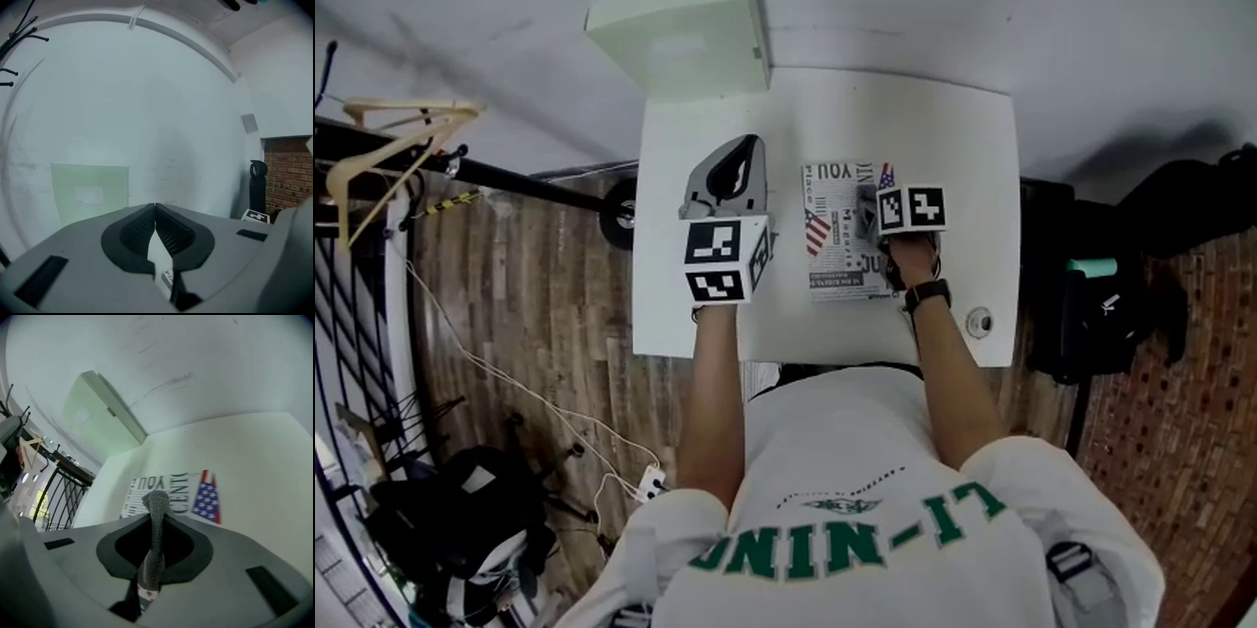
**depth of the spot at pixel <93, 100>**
285 mm

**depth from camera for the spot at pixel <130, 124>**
344 mm

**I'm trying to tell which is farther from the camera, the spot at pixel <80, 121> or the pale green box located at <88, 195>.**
the spot at pixel <80, 121>

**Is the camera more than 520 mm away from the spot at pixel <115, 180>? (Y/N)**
N

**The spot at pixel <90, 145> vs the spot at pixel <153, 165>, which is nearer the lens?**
the spot at pixel <90, 145>

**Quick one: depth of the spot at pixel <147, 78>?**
371 mm

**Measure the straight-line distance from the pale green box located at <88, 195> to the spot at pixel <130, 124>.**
290 mm

